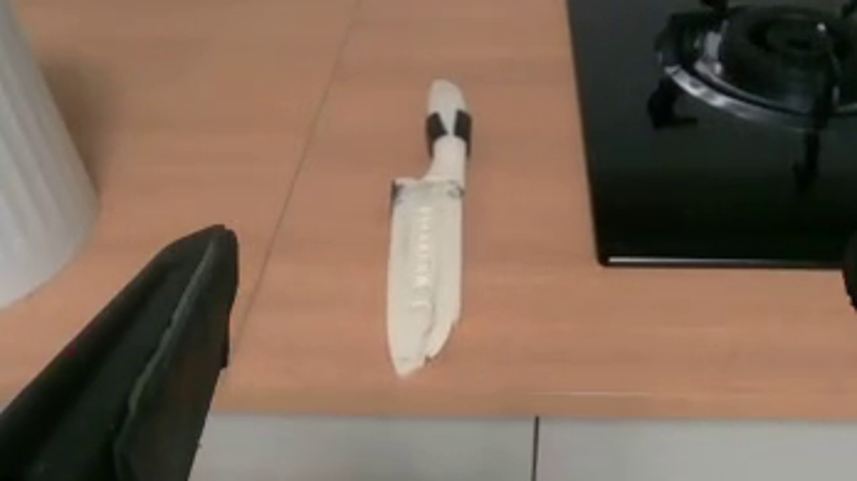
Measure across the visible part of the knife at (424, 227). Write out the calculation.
Actual span ≈ 4.0 cm
Edge pixels: (391, 226), (460, 230)
Span in the image = √((460 - 391)² + (230 - 226)²) = 69 px
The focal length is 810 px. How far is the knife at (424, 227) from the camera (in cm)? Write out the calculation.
Distance from the camera = focal length × actual span / span in the image = 810 × 4.0 / 69 = 47.0 cm
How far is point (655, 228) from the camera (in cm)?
47.2
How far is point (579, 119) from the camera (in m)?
0.561
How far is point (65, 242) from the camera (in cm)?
45.0
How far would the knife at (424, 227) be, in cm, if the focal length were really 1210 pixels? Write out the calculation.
Distance from the camera = focal length × actual span / span in the image = 1210 × 4.0 / 69 = 70.1 cm
